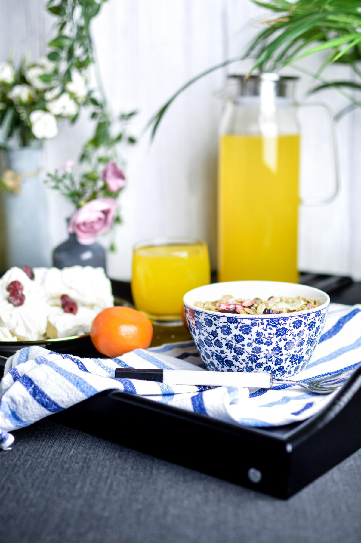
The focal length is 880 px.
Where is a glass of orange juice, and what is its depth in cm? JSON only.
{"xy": [167, 275], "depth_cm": 102.5}
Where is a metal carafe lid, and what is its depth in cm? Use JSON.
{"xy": [263, 81], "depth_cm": 108.0}
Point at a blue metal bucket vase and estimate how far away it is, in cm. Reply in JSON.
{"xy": [26, 212], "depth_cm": 127.9}
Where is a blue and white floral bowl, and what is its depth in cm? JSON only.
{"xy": [255, 331], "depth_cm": 80.9}
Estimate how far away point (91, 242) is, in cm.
113.5
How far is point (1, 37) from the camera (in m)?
1.437
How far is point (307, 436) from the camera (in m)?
0.712
